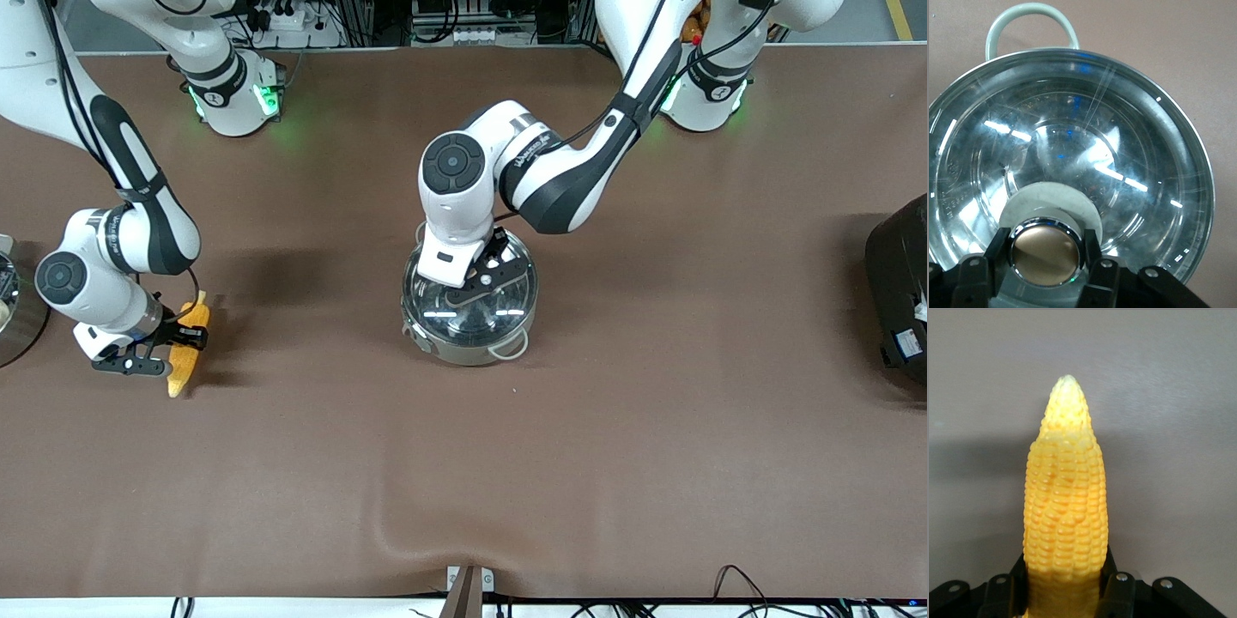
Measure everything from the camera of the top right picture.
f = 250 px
Grasp planning: width of the tan knob near <1045, 252>, in centimeters?
3.7 cm

Okay, the lid near <1060, 147> versus the tan knob near <1045, 252>: which one's closer to the camera?
the tan knob

Find the distance between the lid near <1060, 147> and the tan knob near <1045, 252>. Measure in centimeters.
14.1 cm

